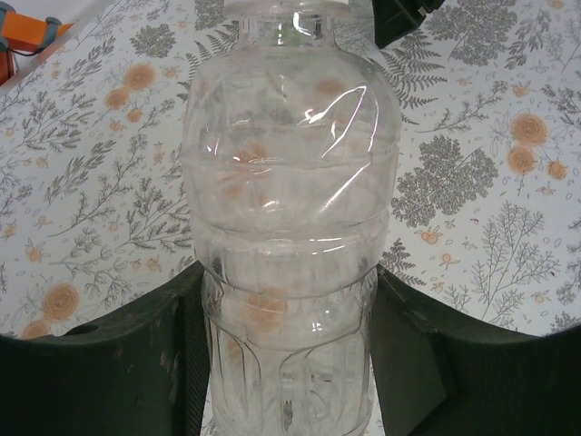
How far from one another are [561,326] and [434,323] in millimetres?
369

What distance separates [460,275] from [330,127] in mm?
327

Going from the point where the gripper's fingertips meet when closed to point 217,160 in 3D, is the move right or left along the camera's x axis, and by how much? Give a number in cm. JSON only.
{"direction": "left", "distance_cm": 2.1}

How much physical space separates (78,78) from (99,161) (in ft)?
0.436

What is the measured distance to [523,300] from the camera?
0.356 meters

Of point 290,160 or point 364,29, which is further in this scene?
point 364,29

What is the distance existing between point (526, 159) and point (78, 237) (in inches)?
20.43

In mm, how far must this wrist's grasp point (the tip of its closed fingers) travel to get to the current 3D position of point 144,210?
310

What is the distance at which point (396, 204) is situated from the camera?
393mm

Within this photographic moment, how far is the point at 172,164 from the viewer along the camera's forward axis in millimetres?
425

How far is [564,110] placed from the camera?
16.27 inches

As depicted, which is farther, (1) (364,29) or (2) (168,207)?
(1) (364,29)

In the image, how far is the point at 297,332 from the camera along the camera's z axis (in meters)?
0.112

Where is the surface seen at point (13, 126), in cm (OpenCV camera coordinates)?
(-35.5, -11.9, 45.6)

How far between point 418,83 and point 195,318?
42.4cm

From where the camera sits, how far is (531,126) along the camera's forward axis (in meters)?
0.410

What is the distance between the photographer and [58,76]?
47.4cm

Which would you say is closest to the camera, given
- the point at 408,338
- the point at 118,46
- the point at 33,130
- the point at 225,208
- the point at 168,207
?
the point at 408,338

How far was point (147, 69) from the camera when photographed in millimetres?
468

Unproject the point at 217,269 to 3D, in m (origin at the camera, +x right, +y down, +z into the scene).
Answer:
(-0.023, 0.017, 0.116)

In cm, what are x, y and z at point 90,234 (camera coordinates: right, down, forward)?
(-22.6, 1.8, 40.6)

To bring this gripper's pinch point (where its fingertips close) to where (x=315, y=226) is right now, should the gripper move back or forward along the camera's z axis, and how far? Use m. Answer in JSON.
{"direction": "back", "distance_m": 0.044}

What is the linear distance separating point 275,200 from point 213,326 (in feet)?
0.163

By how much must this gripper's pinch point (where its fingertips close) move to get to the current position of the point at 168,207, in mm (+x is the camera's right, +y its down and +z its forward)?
(-138, -32, 260)

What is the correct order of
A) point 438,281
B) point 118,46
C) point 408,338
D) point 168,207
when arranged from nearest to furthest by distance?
point 408,338 → point 438,281 → point 168,207 → point 118,46

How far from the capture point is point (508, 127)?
411 millimetres

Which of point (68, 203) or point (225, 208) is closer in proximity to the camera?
point (225, 208)
